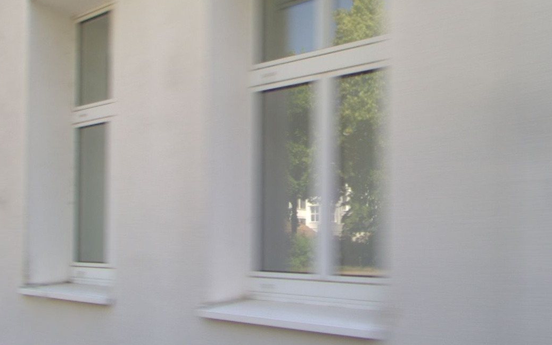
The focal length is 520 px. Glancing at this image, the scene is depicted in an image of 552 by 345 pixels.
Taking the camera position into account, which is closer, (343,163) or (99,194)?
(343,163)

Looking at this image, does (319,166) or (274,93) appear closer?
(319,166)

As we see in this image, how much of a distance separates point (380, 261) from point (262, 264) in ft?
2.53

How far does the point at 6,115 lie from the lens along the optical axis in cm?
463

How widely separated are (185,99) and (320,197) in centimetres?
101

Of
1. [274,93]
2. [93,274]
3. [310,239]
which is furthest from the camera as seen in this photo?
[93,274]

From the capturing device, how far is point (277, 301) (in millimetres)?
3190

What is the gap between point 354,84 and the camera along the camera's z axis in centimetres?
303

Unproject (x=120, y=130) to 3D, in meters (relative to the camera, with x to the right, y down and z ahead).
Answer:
(-1.23, -0.31, 4.26)

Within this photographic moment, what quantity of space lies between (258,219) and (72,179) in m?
2.10

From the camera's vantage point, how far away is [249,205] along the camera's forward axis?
11.1 feet

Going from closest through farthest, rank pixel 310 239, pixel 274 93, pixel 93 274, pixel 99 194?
pixel 274 93, pixel 310 239, pixel 93 274, pixel 99 194

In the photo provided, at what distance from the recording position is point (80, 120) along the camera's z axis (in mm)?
4698

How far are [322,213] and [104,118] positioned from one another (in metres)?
2.28

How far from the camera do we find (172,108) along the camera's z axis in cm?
336

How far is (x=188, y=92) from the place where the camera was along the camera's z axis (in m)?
3.27

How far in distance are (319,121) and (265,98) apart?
488mm

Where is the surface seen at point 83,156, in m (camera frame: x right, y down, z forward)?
(-1.67, -0.13, 4.70)

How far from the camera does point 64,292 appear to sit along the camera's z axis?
14.7 ft

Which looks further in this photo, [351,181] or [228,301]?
[351,181]

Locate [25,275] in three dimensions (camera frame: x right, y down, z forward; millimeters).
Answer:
(-2016, 803, 4268)

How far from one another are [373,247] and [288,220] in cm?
70

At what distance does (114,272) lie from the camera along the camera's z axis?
4.19 meters
